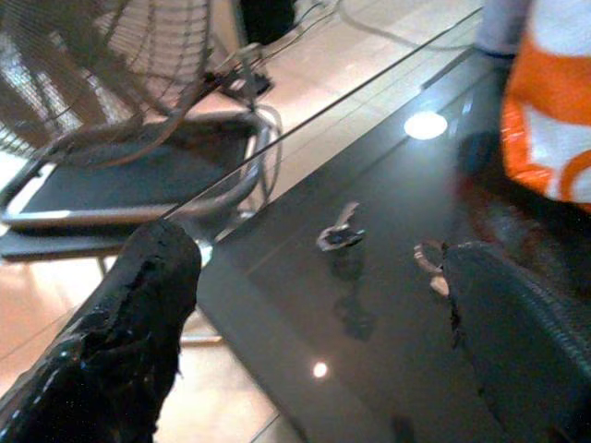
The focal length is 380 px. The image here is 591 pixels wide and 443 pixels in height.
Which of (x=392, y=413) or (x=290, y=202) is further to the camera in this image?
(x=290, y=202)

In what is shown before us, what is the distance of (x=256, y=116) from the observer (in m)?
0.645

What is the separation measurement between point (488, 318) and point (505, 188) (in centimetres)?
20.9

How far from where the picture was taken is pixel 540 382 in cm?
6.4

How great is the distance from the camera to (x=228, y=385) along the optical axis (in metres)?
0.775

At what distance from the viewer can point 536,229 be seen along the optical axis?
230 mm

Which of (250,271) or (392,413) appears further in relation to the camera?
(250,271)

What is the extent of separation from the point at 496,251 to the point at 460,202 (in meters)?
0.184

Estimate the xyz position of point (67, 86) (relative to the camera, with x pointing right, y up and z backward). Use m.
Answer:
(-0.271, 0.158, -0.442)

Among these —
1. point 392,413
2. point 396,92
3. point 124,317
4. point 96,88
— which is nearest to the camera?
point 124,317

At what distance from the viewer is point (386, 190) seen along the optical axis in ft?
0.909

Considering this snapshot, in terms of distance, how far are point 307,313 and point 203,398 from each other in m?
0.659

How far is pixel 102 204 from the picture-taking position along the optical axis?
0.581m

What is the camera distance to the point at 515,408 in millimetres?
71

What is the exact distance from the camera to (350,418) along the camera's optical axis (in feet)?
0.621

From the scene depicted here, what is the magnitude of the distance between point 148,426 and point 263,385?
0.154m

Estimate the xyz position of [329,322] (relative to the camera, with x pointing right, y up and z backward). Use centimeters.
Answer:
(2.1, -6.3, -22.3)

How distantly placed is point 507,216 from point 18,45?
19.75 inches

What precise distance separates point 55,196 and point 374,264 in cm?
60.7

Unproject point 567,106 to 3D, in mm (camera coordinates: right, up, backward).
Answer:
(153, 62, -207)

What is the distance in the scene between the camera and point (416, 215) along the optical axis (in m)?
0.256

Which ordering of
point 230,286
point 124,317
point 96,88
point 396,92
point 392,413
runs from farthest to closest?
point 96,88 → point 396,92 → point 230,286 → point 392,413 → point 124,317

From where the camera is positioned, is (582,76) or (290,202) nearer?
(582,76)
